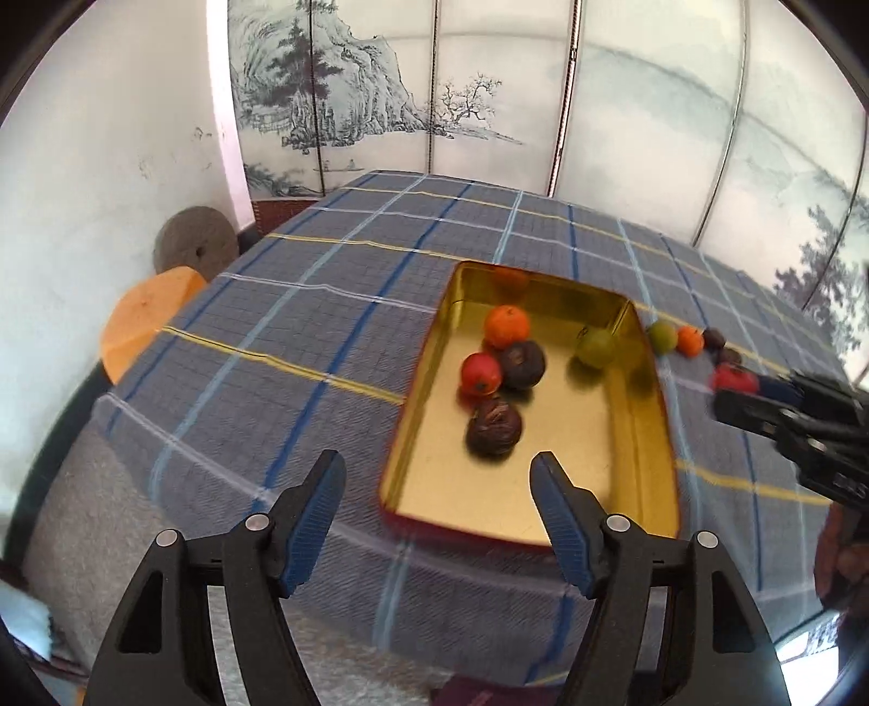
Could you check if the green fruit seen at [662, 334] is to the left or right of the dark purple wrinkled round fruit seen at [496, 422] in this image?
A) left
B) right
B
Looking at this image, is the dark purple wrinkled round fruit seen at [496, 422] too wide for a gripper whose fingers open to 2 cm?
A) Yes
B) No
A
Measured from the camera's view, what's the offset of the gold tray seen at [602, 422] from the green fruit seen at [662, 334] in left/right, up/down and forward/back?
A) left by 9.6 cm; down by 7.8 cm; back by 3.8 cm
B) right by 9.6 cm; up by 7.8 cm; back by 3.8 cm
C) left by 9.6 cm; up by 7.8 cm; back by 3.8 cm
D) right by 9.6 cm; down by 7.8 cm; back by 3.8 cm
A
